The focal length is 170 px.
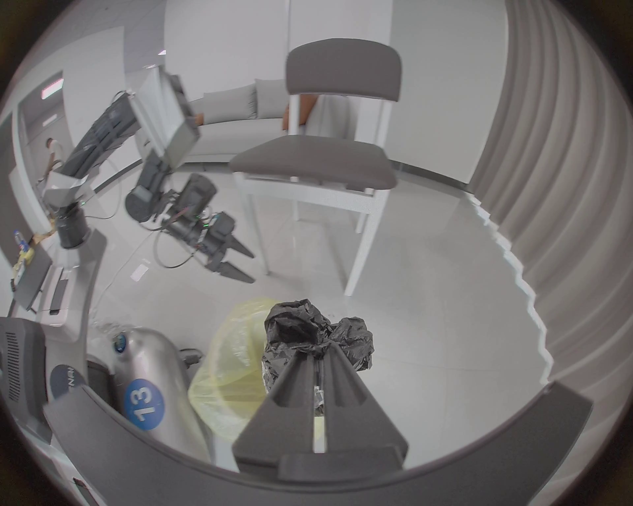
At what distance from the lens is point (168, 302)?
1.801 ft

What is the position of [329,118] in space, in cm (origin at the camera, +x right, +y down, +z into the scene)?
(7.5, -79.9, 84.4)

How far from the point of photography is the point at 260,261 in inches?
24.30

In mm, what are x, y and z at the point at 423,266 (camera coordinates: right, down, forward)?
(504, 59, 724)

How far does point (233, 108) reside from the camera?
1.288 m

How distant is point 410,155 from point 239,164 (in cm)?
177.4

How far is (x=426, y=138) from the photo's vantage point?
128.0 centimetres

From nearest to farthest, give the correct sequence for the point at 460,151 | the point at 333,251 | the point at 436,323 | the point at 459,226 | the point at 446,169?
the point at 436,323 < the point at 333,251 < the point at 459,226 < the point at 460,151 < the point at 446,169

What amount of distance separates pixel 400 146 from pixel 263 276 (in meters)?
1.745

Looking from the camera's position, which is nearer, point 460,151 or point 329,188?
point 329,188

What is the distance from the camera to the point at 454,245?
2.748 feet

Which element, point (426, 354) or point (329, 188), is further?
point (426, 354)

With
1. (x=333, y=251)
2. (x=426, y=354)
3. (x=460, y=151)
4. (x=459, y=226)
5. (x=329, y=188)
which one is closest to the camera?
(x=329, y=188)

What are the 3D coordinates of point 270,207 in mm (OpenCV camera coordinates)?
(-280, -287, 1008)

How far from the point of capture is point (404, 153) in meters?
1.461

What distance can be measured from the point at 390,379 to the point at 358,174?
56.0 centimetres

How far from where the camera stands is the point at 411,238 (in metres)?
0.856

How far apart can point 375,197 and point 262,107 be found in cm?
169.0

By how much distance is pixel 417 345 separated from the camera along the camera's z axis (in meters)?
0.487

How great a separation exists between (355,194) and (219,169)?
1.694 meters

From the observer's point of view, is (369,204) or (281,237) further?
(281,237)

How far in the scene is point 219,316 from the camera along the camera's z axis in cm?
53.9

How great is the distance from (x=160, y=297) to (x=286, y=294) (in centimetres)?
55.6
